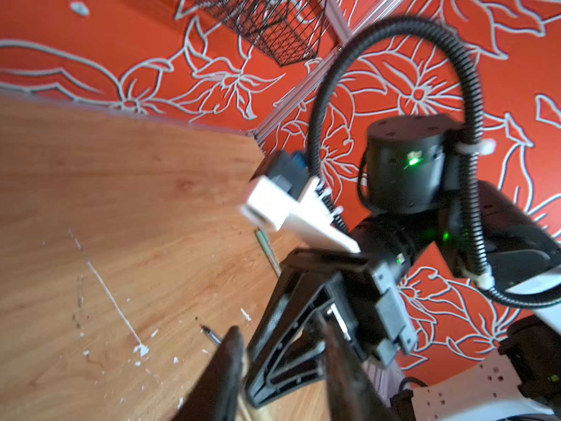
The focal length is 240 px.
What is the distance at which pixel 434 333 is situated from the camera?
719 mm

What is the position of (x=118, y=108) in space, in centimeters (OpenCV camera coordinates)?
(-32.2, -18.9, 46.1)

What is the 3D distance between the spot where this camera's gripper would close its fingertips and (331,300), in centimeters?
7.0

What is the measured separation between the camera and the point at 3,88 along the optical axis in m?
0.32

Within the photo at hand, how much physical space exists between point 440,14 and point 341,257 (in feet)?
2.42

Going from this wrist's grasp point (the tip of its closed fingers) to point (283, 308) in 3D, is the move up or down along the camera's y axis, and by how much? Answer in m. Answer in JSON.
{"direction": "down", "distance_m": 0.019}

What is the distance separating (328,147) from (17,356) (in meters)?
0.76

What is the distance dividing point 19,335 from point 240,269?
30.0 centimetres

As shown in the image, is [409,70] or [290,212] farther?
[409,70]

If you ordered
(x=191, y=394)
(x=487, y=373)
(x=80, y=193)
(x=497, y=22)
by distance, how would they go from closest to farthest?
(x=191, y=394) → (x=80, y=193) → (x=487, y=373) → (x=497, y=22)

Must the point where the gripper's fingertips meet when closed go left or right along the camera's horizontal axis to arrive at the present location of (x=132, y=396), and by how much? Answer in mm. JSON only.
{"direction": "left", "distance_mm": 163}

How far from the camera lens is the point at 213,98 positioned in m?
0.59

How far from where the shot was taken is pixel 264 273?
524 mm

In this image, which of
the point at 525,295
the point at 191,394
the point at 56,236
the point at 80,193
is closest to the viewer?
the point at 191,394

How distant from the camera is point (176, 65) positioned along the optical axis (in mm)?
456

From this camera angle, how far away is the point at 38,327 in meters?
0.24

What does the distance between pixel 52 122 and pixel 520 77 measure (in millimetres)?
923

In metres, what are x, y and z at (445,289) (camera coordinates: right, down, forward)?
(0.471, 0.209, 0.686)

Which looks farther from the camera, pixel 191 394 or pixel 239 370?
pixel 239 370

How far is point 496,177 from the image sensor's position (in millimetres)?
588

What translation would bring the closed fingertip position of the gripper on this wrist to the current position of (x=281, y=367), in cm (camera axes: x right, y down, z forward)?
(0.2, 4.8, 6.2)

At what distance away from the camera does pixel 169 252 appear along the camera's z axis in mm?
381

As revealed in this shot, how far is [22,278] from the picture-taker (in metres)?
0.25

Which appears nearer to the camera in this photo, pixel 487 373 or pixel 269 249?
pixel 487 373

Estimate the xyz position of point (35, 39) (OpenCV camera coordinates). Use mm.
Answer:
(-329, -214, 307)

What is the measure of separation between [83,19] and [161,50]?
0.377 feet

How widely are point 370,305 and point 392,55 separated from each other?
0.73 meters
